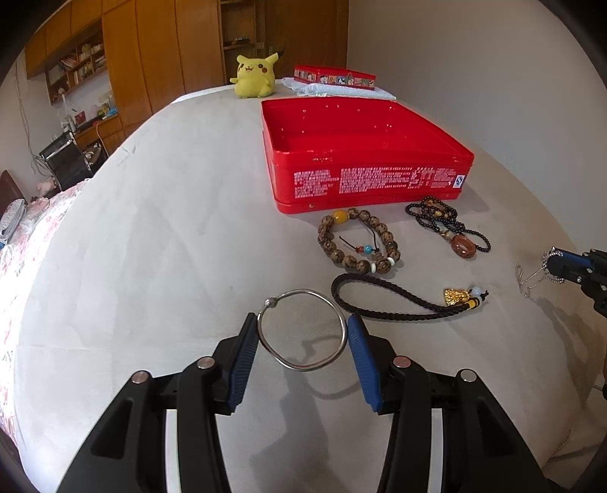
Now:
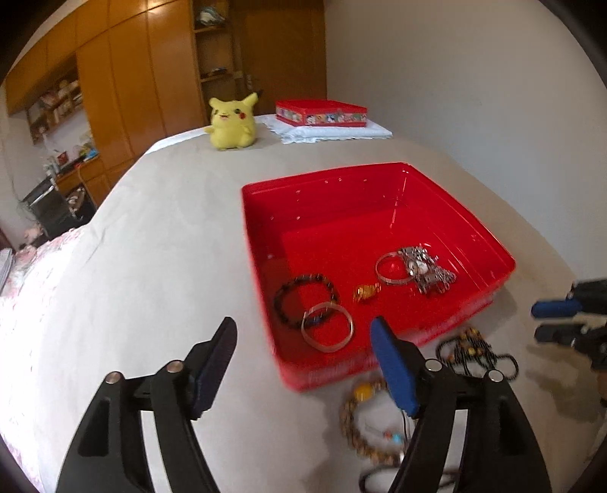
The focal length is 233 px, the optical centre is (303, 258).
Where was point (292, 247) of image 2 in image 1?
[296, 145]
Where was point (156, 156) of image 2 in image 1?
[182, 103]
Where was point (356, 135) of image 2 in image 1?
[363, 95]
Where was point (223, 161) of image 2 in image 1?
[244, 103]
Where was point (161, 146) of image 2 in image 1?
[186, 98]
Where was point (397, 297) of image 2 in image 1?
hidden
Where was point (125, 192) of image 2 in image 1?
[154, 125]
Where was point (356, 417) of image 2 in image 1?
[333, 233]
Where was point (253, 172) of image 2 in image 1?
hidden
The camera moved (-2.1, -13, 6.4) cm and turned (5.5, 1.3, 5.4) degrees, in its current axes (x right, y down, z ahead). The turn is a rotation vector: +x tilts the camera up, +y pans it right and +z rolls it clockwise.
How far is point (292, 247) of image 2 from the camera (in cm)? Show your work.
In image 1: (296, 145)
Lens distortion: too large to triangulate
Depth by eye ≈ 28.6 cm
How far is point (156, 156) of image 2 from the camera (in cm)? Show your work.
In image 1: (182, 103)
Lens distortion: too large to triangulate
Depth by eye ≈ 63.4 cm
